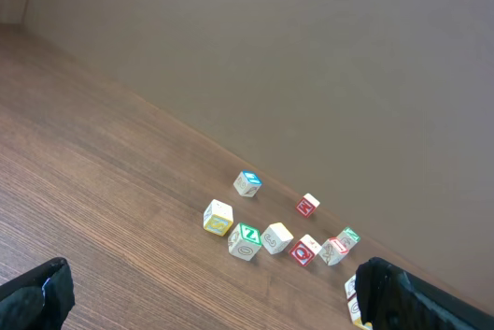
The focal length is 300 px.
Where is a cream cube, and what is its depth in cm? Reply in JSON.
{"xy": [277, 236], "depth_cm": 41.6}
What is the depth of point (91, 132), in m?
0.439
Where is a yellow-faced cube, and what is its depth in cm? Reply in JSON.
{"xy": [218, 211], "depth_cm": 39.0}
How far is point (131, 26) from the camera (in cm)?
58.7
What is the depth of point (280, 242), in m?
0.413
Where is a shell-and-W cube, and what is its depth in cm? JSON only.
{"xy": [244, 238], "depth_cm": 36.9}
